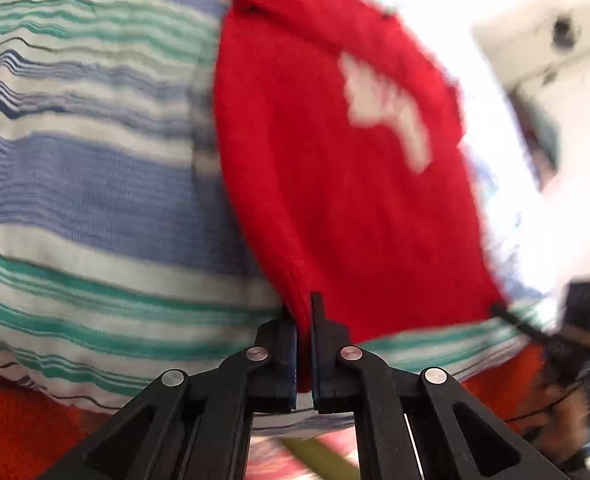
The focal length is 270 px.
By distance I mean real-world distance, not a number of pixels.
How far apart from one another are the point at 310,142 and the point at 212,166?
0.071 m

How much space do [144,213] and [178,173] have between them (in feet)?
0.100

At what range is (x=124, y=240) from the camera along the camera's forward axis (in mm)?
120

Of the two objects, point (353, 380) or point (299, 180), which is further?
point (299, 180)

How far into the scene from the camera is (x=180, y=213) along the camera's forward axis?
5.48 inches

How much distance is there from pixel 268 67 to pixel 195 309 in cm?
17.6

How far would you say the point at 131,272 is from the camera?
0.390ft

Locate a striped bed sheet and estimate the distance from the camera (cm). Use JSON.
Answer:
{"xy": [74, 176], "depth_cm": 10.8}

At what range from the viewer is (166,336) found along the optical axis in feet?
0.392

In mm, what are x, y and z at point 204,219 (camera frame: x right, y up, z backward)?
(-50, 11, -145)

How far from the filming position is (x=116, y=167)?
123mm

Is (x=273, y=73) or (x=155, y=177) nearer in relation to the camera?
(x=155, y=177)

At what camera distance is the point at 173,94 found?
0.481 ft

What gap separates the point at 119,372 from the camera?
0.099 metres

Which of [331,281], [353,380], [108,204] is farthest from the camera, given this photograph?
[331,281]

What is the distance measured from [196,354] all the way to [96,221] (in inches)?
3.35

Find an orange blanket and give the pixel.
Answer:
(4, 419)

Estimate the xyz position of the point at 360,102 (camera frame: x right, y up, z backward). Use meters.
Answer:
(0.057, 0.119, -0.212)

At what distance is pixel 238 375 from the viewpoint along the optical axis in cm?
6.9

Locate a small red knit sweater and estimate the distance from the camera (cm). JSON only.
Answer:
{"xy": [330, 167], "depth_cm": 18.6}
